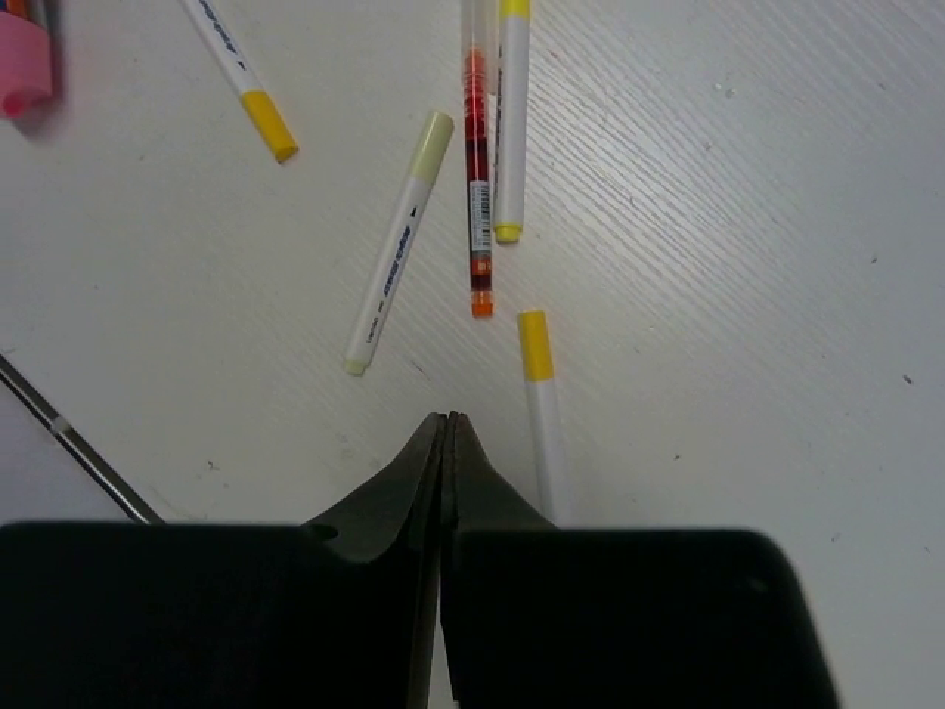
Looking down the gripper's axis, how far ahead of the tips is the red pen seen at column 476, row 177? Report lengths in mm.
about 139 millimetres
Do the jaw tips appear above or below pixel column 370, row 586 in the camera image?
above
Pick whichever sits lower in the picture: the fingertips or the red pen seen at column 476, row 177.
the fingertips
